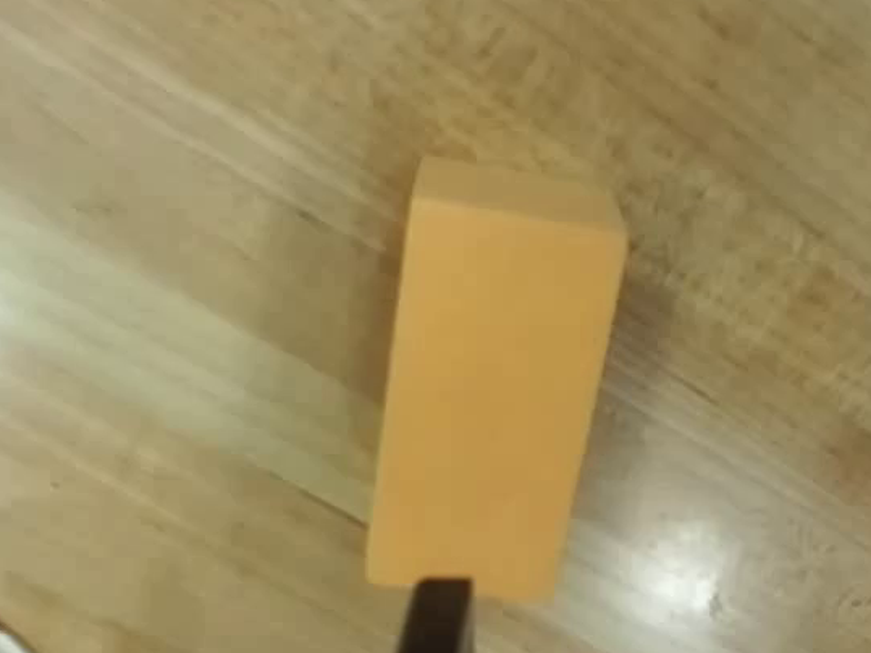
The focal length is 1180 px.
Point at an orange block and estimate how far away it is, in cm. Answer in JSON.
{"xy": [511, 264], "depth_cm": 19.5}
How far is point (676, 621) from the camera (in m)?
0.279
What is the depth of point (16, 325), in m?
0.232
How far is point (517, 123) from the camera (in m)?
0.224
